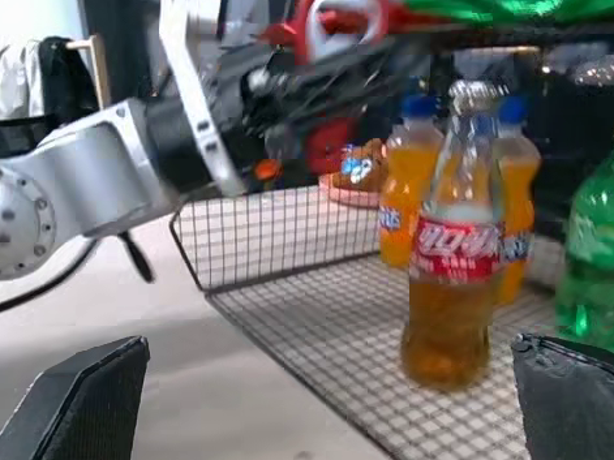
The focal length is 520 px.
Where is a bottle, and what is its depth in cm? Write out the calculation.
Position in the image: (456, 256)
Opposite edges: (442, 389), (473, 81)
Apparent size = √((473 − 442)² + (389 − 81)²) = 310 px
True size ≈ 17.8 cm
Distance from the camera = focal length × true size / apparent size = 520 × 17.8 / 310 = 29.9 cm
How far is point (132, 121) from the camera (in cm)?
25.3
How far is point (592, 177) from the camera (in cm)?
33.0
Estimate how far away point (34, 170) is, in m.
0.254
